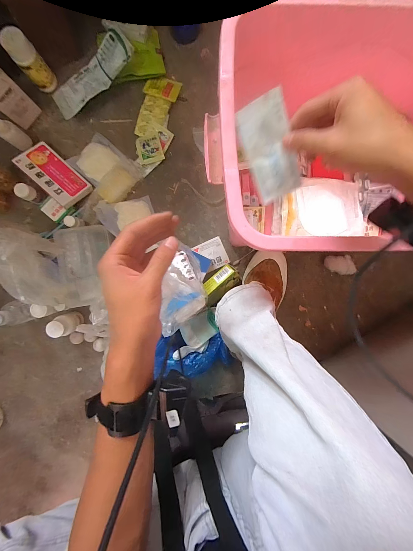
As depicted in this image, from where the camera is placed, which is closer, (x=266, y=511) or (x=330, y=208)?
(x=266, y=511)

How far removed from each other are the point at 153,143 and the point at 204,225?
22.1cm

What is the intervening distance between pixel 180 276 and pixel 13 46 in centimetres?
54.2

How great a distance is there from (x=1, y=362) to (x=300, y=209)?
0.786 m

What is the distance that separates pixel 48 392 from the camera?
1.843 ft

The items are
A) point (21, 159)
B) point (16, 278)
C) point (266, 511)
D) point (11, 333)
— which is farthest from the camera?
point (11, 333)

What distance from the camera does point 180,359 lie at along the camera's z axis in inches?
20.91

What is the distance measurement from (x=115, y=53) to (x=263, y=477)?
2.491 feet

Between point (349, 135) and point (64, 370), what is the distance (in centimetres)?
70.5

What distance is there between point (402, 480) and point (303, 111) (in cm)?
33.1

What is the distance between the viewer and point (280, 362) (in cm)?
26.0

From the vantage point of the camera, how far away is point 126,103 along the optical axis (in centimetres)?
52.7

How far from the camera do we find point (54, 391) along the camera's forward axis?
22.19 inches

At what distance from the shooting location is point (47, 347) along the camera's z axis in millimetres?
547

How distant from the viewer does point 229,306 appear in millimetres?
427

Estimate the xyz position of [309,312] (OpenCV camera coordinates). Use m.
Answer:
(0.269, 0.096, 0.586)

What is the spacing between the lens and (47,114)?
20.41 inches

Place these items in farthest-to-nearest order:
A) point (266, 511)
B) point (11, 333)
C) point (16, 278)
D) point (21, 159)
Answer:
point (11, 333) → point (21, 159) → point (16, 278) → point (266, 511)

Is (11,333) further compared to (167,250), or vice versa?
(11,333)

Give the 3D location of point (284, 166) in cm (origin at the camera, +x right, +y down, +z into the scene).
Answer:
(9.8, -13.7, 28.3)

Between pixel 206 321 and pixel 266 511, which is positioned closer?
pixel 266 511

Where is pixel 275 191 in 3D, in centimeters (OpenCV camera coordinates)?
(9.3, -11.2, 30.2)

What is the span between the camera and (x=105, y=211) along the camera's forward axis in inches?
19.94
